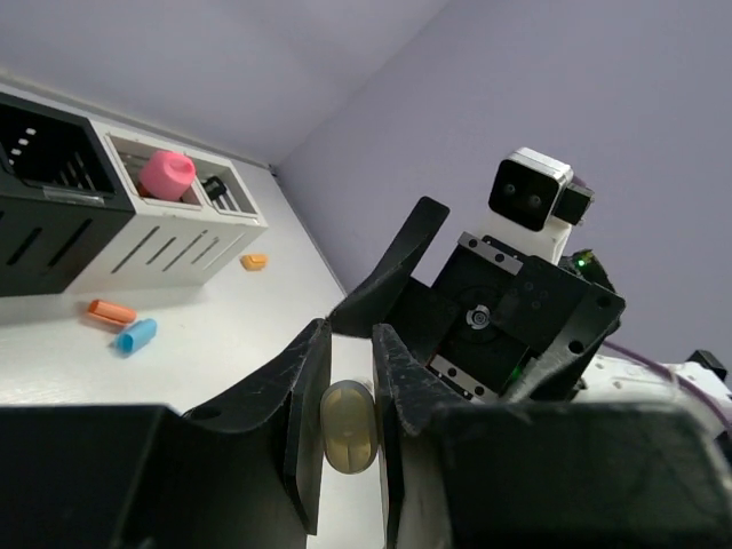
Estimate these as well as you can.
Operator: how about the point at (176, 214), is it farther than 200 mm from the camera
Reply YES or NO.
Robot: YES
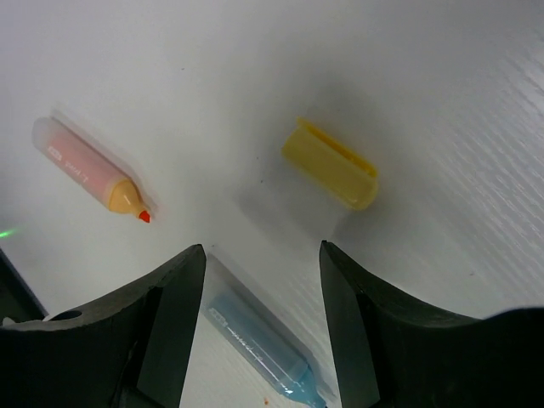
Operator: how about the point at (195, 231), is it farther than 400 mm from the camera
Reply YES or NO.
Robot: NO
